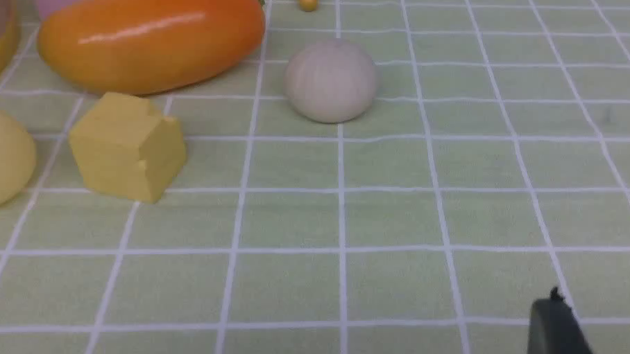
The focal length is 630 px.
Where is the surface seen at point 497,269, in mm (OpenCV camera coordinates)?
(79, 40, 266)

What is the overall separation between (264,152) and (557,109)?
16.8cm

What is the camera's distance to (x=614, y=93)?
14.26 inches

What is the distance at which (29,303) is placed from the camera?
0.26 meters

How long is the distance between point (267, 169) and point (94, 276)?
94 mm

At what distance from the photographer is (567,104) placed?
1.162ft

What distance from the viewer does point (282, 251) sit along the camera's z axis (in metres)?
0.28

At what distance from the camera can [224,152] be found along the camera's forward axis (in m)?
0.33

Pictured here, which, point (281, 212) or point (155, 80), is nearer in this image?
point (281, 212)

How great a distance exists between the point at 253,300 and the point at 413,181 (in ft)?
0.33

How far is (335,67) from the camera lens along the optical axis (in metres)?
0.33

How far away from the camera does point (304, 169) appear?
12.46 inches

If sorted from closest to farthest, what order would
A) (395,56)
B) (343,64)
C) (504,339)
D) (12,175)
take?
(504,339), (12,175), (343,64), (395,56)

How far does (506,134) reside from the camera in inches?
13.19

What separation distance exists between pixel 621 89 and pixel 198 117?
24.7cm

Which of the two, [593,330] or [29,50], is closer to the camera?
[593,330]

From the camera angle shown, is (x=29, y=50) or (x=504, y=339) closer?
(x=504, y=339)

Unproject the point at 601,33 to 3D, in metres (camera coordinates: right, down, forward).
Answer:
(0.194, -0.097, 0.414)

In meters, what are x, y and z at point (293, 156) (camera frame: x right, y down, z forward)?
(-0.011, -0.011, 0.325)

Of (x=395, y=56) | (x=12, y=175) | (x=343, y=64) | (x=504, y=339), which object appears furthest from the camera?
(x=395, y=56)

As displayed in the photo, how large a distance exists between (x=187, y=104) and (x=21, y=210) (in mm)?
102

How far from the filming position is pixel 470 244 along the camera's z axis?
0.909ft

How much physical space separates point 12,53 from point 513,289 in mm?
319
